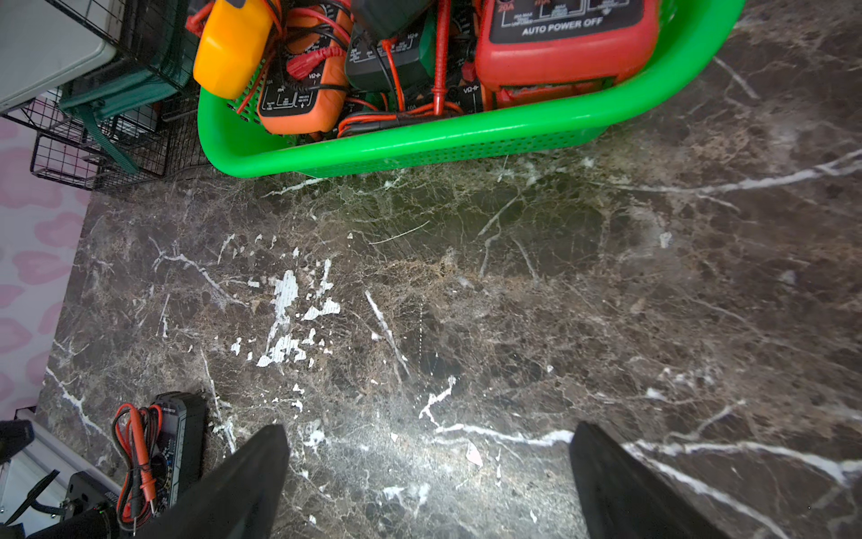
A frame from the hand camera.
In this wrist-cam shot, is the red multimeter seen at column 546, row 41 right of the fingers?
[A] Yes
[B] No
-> [A]
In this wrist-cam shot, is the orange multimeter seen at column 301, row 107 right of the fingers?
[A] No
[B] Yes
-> [A]
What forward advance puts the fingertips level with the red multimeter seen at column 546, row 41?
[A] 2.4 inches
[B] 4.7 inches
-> [B]
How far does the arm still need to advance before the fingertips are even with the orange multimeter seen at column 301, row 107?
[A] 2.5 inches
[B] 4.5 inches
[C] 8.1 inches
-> [C]
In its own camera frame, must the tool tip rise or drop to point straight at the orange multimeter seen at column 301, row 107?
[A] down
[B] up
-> [B]
